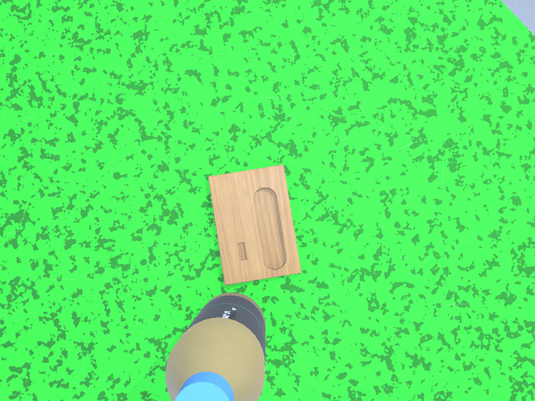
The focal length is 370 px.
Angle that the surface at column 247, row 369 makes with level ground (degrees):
59 deg
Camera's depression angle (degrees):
87 deg
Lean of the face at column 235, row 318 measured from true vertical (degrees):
0 deg
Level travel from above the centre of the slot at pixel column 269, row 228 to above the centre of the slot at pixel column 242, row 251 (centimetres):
3 centimeters
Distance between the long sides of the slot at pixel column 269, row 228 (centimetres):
2 centimeters
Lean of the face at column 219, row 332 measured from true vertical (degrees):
31 deg
